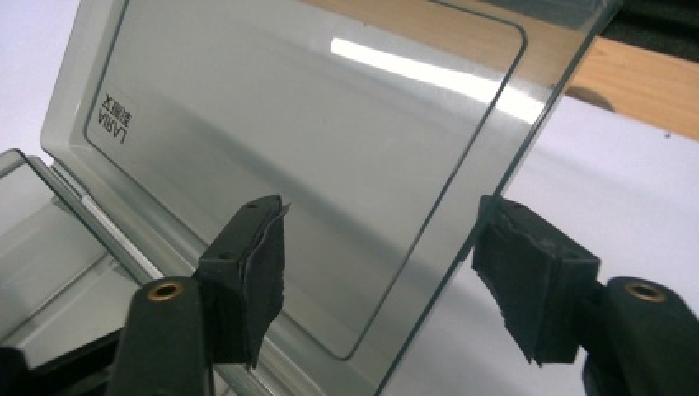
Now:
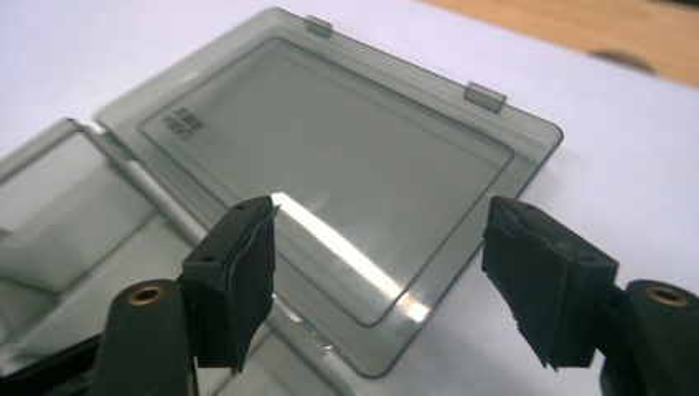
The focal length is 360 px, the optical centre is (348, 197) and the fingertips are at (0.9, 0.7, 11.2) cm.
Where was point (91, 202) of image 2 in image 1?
[36, 242]
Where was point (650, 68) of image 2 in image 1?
[608, 104]
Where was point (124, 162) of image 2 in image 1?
[78, 198]
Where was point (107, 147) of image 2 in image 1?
[56, 183]
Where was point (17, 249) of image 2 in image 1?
out of view
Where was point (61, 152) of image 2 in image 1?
[6, 187]
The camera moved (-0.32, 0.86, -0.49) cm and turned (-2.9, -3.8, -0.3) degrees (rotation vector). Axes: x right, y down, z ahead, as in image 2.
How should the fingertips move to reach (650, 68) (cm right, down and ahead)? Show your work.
In image 1: (608, 104)
Lens distortion: small
Without the rotation = (608, 104) rotated by (2.9, 3.8, 0.3) degrees = (651, 80)
Disparity in y = 80 - 68 = 12 px
Pixels from centre = 80 - 197 = -117 px
Depth = (focal length * move down - pixels from centre * move ahead) / disparity = (360 * 0.86 - (-117) * (-0.49)) / 12 = (309.6 - 57.33) / 12 = 252.27 / 12 = 21.0 cm
Right of the camera ~ 17.8 cm
Down from the camera ~ -7.7 cm
From the fingertips = (right, down, depth) - fingertips = (17.8, -7.7, 21.0) - (0.9, 0.7, 11.2) = (16.9, -8.4, 9.8) cm
If I closed now, would that point be between the fingertips? no
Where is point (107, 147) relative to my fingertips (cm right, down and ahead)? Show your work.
In image 1: (56, 183)
Lens distortion: small
Without the rotation = (56, 183) rotated by (2.9, 3.8, 0.3) degrees = (93, 164)
Disparity in y = 164 - 147 = 17 px
Pixels from centre = 164 - 197 = -33 px
Depth = (focal length * move down - pixels from centre * move ahead) / disparity = (360 * 0.86 - (-33) * (-0.49)) / 17 = (309.6 - 16.17) / 17 = 293.43 / 17 = 17.3 cm
Right of the camera = (x - centre x) * depth / focal length = (107 - 348) * 17.3 / 360 = -11.6 cm
Down from the camera = (y - centre y) * depth / focal length = (147 - 197) * 17.3 / 360 = -2.4 cm
From the fingertips = (right, down, depth) - fingertips = (-11.6, -2.4, 17.3) - (0.9, 0.7, 11.2) = (-12.5, -3.1, 6.1) cm
If I closed now, would that point be between the fingertips? no
